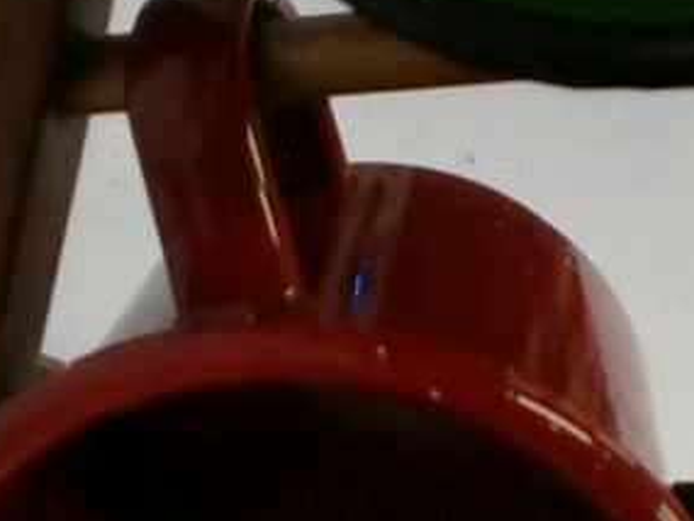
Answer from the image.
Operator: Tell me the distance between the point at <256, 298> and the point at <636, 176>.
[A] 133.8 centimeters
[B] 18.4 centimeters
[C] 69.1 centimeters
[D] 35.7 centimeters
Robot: D
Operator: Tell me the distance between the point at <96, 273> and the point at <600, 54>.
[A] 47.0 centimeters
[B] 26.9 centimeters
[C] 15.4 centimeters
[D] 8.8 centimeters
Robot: B
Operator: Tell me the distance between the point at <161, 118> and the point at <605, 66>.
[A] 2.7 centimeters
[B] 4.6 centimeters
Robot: B
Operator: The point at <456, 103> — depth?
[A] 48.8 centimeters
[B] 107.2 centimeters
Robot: A
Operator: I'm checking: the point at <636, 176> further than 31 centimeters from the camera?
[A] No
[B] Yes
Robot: B
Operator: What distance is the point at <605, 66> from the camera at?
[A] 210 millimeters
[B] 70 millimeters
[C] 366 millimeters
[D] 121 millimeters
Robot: D
